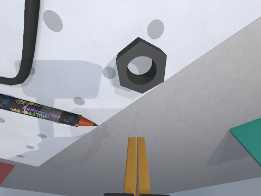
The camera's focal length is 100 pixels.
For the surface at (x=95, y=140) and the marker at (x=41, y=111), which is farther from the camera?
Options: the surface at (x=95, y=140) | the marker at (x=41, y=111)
the surface at (x=95, y=140)
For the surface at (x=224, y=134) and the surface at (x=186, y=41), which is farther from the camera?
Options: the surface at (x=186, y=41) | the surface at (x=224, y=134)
the surface at (x=224, y=134)
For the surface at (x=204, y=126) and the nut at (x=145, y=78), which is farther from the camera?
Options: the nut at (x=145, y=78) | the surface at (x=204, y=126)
the surface at (x=204, y=126)
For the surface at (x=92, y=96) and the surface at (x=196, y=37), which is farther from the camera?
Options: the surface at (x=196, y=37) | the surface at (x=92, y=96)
the surface at (x=92, y=96)
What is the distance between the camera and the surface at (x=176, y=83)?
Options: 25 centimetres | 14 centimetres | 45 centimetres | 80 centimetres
80 centimetres
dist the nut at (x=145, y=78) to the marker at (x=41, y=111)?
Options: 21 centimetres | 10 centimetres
10 centimetres
